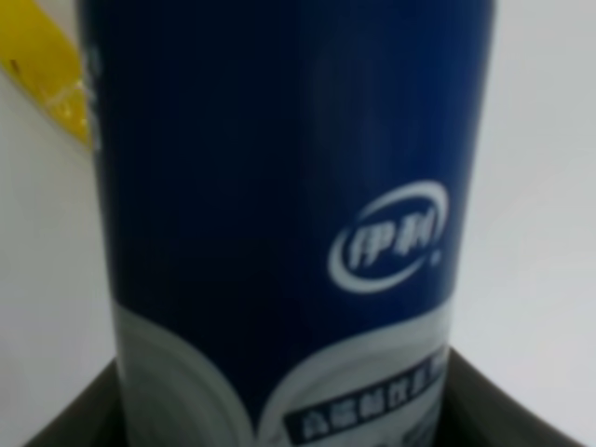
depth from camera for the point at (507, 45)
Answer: roughly 0.316 metres
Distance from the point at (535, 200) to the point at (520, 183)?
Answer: roughly 0.013 metres
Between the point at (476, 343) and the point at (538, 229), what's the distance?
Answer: roughly 0.072 metres
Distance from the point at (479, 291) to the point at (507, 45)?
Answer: roughly 0.136 metres
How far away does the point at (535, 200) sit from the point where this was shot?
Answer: roughly 0.320 metres
